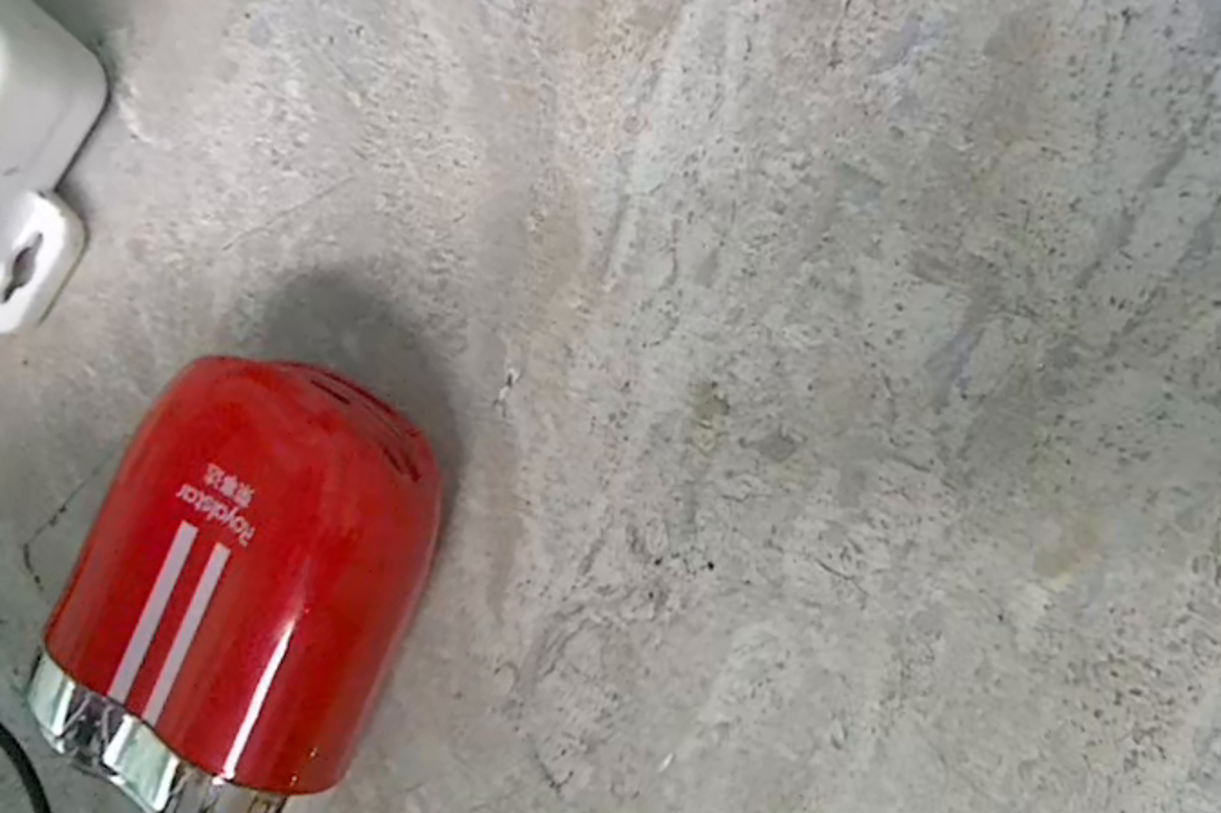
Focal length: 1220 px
To find the red shaver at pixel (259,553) in a copy of this photo rotated 180 degrees, should you look on the left or right?
=> Right.
Is a leftward sweep from the image centre the one that risks meeting the red shaver?
=> Yes.
